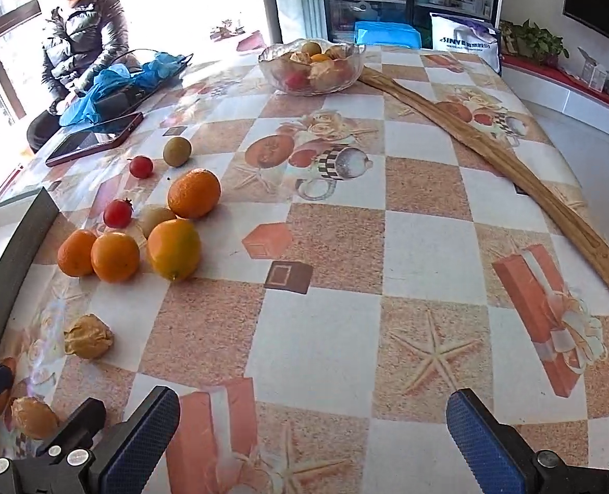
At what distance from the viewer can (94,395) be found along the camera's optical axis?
5.61 inches

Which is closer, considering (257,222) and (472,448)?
(472,448)

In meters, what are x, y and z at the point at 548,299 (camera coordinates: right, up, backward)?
(0.149, -0.026, -0.153)

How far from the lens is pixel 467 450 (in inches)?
3.09

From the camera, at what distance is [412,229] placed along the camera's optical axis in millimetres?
196

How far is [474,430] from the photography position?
0.08 m

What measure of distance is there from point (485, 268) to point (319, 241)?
104mm

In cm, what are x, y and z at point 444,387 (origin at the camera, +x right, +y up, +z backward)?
(6.7, -6.5, -13.2)

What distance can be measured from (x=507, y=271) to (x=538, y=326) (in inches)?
1.55

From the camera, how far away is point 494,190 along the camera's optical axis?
0.711 feet

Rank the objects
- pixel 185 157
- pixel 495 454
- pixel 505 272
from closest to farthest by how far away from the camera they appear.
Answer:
pixel 495 454 < pixel 505 272 < pixel 185 157

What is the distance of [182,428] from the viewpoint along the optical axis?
0.427 feet

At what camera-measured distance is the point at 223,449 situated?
0.403 feet

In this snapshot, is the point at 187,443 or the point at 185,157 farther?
the point at 185,157

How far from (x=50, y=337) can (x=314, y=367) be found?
18.9cm

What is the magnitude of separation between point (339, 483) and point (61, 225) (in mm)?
319

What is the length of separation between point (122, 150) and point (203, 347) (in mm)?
284

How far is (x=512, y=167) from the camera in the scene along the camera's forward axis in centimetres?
21.7

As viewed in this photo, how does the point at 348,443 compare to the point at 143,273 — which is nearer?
the point at 348,443

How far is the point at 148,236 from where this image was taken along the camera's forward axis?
193mm

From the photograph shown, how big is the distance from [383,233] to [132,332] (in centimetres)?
16.5

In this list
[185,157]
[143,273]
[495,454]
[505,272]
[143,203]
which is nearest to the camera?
[495,454]

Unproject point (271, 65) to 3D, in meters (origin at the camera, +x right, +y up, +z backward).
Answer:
(-0.036, 0.200, -0.310)
